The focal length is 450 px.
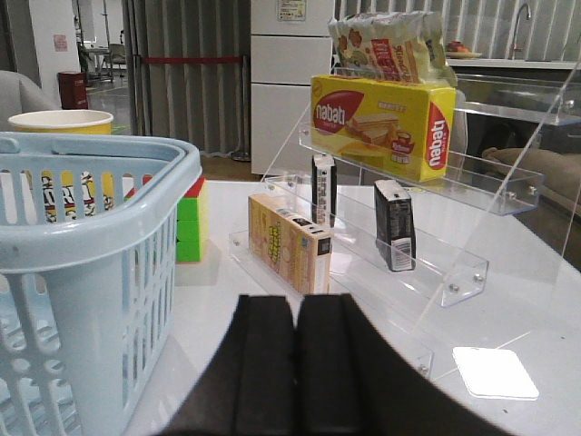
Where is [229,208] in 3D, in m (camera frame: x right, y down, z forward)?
(-0.101, 0.002, 0.767)

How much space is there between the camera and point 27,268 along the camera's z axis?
21.1 cm

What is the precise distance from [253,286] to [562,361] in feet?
1.043

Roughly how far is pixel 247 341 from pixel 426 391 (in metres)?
0.036

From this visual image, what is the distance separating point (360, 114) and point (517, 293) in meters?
0.281

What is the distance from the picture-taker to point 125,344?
296 mm

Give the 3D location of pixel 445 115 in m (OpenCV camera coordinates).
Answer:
(0.150, -0.087, 0.428)

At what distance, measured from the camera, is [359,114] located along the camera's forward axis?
1.629 feet

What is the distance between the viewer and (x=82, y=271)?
0.760 feet

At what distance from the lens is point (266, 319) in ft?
0.329

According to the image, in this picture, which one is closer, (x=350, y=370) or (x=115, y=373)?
(x=350, y=370)

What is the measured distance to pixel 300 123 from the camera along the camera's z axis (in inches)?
23.63

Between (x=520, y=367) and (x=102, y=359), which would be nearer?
(x=102, y=359)

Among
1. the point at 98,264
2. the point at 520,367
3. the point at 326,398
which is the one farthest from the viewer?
the point at 520,367

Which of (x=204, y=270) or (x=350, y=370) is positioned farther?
(x=204, y=270)

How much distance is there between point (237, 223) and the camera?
70.3cm

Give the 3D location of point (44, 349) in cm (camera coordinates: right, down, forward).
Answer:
(-13.9, 8.1, 25.8)

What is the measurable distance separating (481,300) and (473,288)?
0.160 meters

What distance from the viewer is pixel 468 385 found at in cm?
38.4

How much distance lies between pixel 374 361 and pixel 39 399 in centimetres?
27.6

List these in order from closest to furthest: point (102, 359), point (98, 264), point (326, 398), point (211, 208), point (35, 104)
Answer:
point (326, 398) < point (98, 264) < point (102, 359) < point (211, 208) < point (35, 104)

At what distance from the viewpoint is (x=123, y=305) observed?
0.933ft

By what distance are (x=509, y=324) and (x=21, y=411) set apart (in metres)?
0.440
